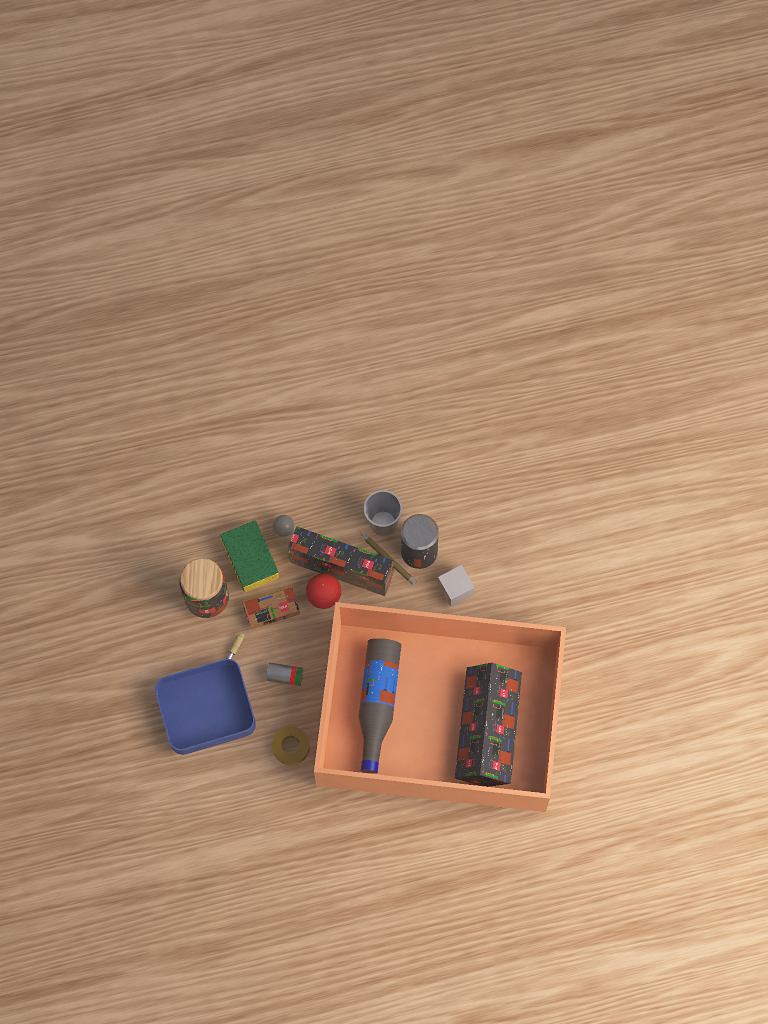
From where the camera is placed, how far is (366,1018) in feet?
12.721

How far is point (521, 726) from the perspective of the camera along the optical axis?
13.222 feet

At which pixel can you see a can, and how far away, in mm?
[419, 541], 4013 mm

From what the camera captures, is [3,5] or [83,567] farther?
[3,5]

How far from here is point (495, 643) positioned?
4078 millimetres

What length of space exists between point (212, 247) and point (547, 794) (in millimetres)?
1227

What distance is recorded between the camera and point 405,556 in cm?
408.8

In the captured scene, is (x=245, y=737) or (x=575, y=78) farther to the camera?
(x=575, y=78)

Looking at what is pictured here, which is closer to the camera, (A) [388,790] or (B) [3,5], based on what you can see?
(A) [388,790]

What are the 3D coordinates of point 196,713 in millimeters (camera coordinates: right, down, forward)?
(-329, 354, 4042)

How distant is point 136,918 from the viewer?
12.905 ft

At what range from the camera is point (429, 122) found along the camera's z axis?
4405 mm

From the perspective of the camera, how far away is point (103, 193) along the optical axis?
4.364 metres

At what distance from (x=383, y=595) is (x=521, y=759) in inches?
15.06

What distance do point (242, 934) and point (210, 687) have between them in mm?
436

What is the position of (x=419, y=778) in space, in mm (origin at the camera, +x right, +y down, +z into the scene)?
(62, 463, 4003)

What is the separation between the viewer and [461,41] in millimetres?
4460

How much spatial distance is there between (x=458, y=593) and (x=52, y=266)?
3.276ft
